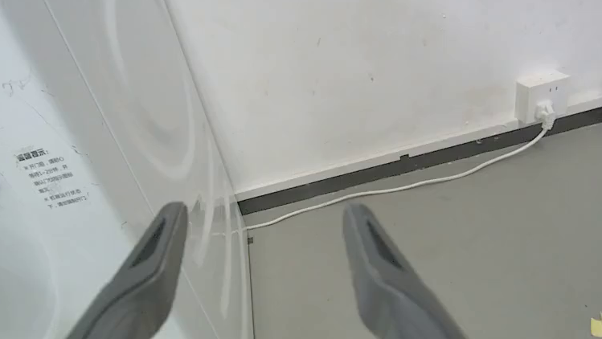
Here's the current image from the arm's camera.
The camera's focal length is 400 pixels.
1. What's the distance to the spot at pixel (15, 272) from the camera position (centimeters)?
around 31.5 cm
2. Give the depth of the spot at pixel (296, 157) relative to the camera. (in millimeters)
around 896 mm
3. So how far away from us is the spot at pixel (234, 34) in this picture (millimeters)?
around 751 mm
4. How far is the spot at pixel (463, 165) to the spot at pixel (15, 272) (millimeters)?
around 899 mm
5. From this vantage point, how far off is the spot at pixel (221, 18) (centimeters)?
around 73.3 cm
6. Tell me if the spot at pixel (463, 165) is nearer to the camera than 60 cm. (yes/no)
no
